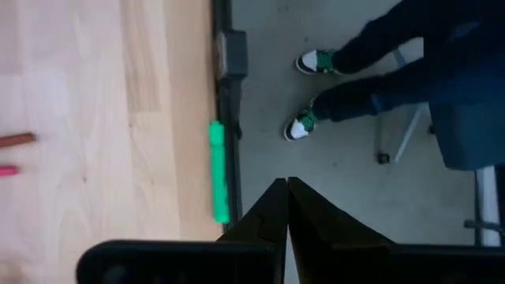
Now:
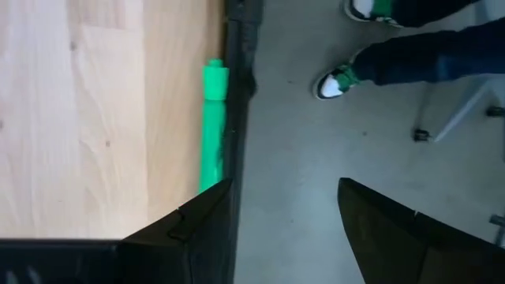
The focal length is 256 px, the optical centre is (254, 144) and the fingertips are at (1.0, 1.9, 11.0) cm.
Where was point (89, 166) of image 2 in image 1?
[140, 200]
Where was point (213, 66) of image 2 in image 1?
[214, 124]
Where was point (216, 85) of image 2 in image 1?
[217, 136]
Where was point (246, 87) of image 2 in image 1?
[234, 132]
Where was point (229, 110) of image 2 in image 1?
[226, 151]
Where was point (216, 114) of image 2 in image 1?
[219, 154]
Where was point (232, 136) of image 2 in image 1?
[231, 173]
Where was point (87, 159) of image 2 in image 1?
[139, 195]
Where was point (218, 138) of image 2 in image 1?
[222, 171]
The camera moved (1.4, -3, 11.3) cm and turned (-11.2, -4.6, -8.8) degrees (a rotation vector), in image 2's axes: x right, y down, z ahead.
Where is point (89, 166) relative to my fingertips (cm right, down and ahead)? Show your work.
In image 1: (140, 200)
Lens distortion: small
Corrected for the turn = (140, 200) rotated by (11.2, 4.6, 8.8) degrees = (162, 133)
Parallax in x = 162 - 89 = 73 px
Pixels from centre = 162 - 254 = -92 px
Depth = (focal length * move right - pixels from centre * move ahead) / parallax = (256 * 1.4 - (-92) * 11.3) / 73 = (358.4 - (-1039.6)) / 73 = 1398 / 73 = 19.2 cm
Right of the camera = (x - centre x) * depth / focal length = (89 - 254) * 19.2 / 256 = -12.4 cm
Down from the camera = (y - centre y) * depth / focal length = (166 - 144) * 19.2 / 256 = 1.6 cm
Offset = (right, down, depth) - fingertips = (-12.4, 1.6, 19.2) - (1.0, 1.9, 11.0) = (-13.4, -0.3, 8.2) cm
Is that point where the fingertips would close? no
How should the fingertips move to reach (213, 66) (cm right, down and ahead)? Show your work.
In image 1: (214, 124)
Lens distortion: small
Corrected for the turn = (214, 124) rotated by (11.2, 4.6, 8.8) degrees = (241, 68)
Parallax in x = 241 - 213 = 28 px
Pixels from centre = 241 - 254 = -13 px
Depth = (focal length * move right - pixels from centre * move ahead) / parallax = (256 * 1.4 - (-13) * 11.3) / 28 = (358.4 - (-146.9)) / 28 = 505.3 / 28 = 18.0 cm
Right of the camera = (x - centre x) * depth / focal length = (213 - 254) * 18.0 / 256 = -2.9 cm
Down from the camera = (y - centre y) * depth / focal length = (66 - 144) * 18.0 / 256 = -5.5 cm
Offset = (right, down, depth) - fingertips = (-2.9, -5.5, 18.0) - (1.0, 1.9, 11.0) = (-3.9, -7.4, 7.0) cm
Is that point where the fingertips would close? no
